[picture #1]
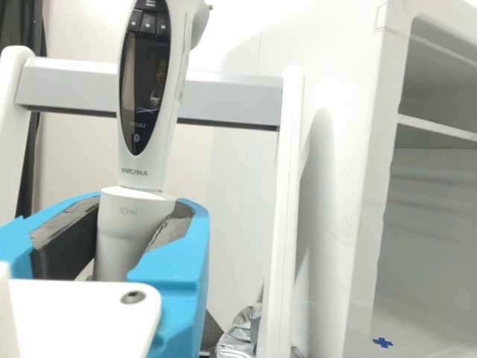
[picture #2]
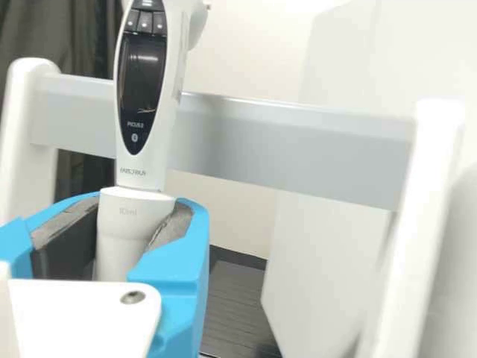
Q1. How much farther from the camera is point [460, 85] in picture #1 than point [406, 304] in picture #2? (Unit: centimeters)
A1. 29.9

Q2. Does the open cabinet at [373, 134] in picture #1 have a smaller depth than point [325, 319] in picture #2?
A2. yes

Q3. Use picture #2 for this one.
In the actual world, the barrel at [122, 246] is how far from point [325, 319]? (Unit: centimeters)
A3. 28.5

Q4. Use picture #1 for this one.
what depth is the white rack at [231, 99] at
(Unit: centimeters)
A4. 30.4

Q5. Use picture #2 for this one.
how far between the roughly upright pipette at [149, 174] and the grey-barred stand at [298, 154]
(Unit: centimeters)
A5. 9.8

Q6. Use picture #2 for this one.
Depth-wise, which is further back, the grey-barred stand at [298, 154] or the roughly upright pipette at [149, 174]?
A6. grey-barred stand

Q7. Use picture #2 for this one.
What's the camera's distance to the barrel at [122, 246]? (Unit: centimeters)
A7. 11.3

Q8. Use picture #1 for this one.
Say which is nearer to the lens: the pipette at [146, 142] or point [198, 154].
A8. pipette at [146, 142]

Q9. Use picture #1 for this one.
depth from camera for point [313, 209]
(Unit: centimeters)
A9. 33.3

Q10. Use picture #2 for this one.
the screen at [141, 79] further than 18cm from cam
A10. no

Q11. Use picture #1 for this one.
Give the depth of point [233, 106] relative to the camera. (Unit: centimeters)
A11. 30.3

